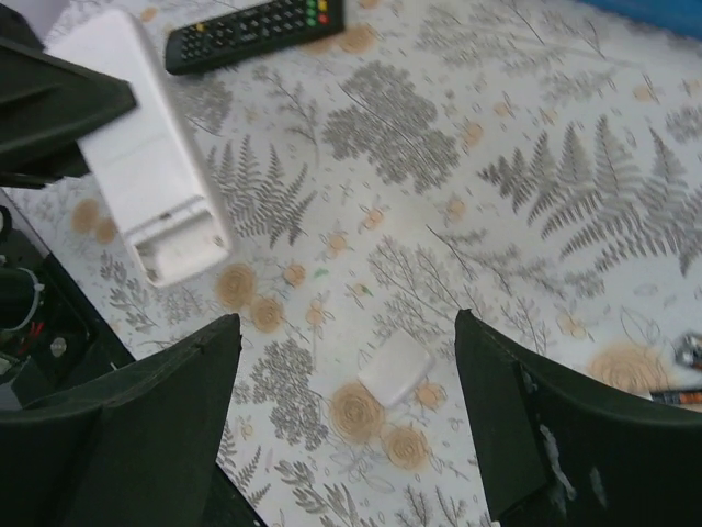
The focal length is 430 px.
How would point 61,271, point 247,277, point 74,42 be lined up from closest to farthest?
point 74,42
point 247,277
point 61,271

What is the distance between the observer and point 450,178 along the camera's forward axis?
1.037ft

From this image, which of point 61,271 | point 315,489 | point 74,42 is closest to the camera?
point 74,42

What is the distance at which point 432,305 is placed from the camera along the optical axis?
0.992 feet

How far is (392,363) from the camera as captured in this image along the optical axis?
0.977 ft

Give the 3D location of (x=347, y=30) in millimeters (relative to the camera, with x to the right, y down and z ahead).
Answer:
(-4, -210, 377)

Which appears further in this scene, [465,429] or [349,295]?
[349,295]

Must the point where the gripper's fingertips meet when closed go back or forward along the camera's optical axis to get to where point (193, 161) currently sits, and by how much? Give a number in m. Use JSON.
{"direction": "forward", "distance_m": 0.057}

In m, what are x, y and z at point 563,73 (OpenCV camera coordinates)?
(0.150, -0.138, 0.302)

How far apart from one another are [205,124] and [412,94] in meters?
0.204

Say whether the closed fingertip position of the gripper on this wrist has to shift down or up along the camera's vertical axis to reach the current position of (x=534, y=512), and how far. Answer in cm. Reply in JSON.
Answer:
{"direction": "down", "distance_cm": 3.0}

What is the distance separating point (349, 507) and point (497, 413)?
0.756ft

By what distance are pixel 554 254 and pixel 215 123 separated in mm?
321

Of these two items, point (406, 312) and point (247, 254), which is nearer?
point (406, 312)

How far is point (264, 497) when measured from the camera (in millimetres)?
318

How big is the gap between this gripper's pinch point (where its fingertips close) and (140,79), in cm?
15.5

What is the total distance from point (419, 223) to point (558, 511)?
0.253 metres

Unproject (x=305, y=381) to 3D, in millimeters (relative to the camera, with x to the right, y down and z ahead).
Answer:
(-35, 85, 325)

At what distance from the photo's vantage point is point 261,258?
0.361 m

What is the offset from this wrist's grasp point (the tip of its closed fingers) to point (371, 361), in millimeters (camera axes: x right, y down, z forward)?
(15, 47, 157)

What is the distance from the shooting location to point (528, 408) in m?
0.088

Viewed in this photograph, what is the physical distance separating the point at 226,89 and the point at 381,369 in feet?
0.998

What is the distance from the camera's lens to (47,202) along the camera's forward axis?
1.575ft

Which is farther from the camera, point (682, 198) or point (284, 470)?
point (284, 470)

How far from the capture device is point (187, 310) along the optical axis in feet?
1.240

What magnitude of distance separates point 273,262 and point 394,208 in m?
0.109

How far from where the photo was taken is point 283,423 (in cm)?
32.4
